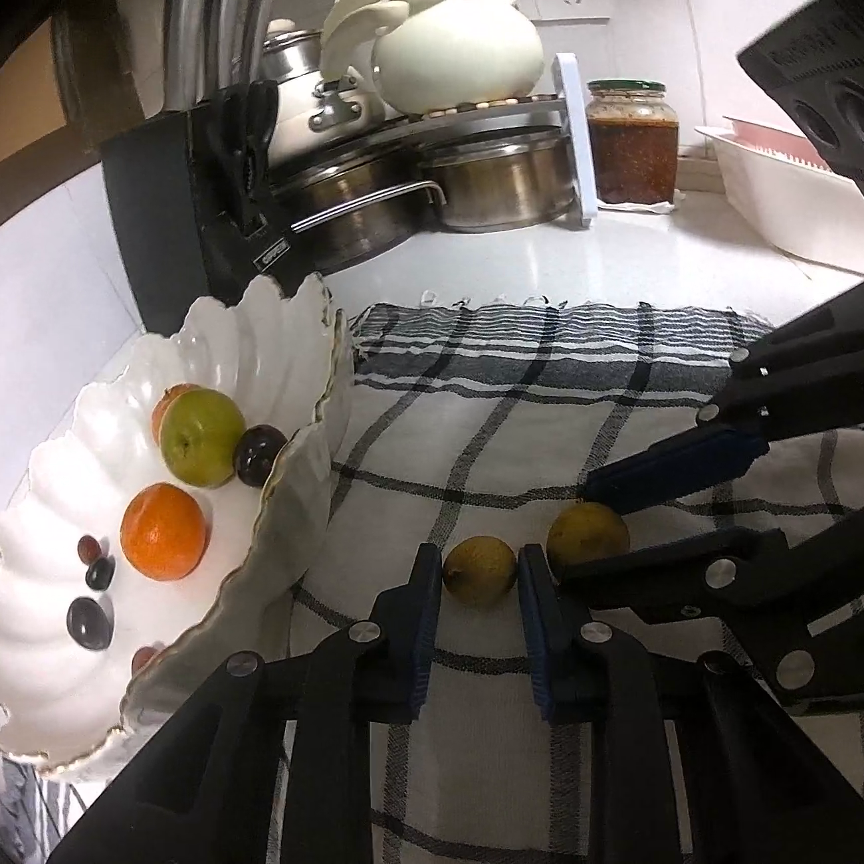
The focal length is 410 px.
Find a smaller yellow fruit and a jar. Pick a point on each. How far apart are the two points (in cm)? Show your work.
Smaller yellow fruit: pixel (480, 573), depth ≈ 11.9 cm
Jar: pixel (633, 153), depth ≈ 30.8 cm
Offset in the image plane ≈ 36.8 cm
Depth offset = 30.8 − 11.9 = 18.9 cm
Distance = √(offset in the image plane² + depth offset²) = √(36.8² + 18.9²) = 41.4 cm
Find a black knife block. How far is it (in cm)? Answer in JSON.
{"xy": [172, 199], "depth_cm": 16.7}
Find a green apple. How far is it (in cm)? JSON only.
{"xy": [201, 436], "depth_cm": 15.7}
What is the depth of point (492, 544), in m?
0.125
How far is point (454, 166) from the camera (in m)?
0.307
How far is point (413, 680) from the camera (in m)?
0.069
